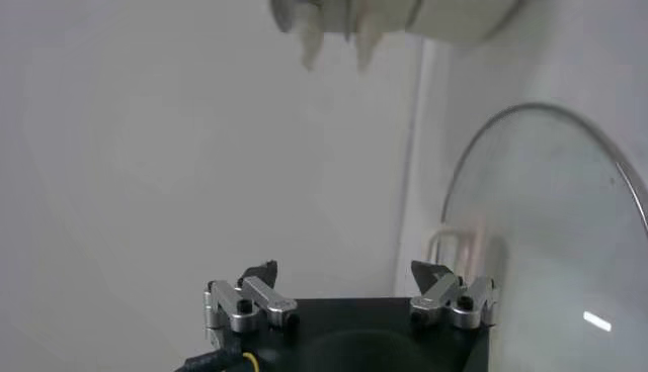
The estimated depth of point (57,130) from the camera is 66.1cm.
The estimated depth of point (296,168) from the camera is 65.6cm.
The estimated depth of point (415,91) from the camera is 62.9cm.
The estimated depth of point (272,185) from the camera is 66.1cm.
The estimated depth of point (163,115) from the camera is 64.6cm.
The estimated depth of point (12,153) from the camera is 67.2cm.
